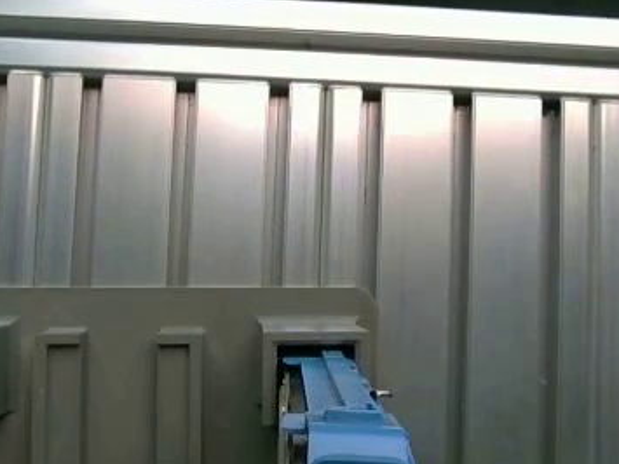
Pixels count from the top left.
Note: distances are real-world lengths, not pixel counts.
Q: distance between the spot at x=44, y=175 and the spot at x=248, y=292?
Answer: 9.8 cm
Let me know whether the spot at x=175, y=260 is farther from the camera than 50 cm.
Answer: no
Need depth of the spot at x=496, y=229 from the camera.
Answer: 29.9 cm
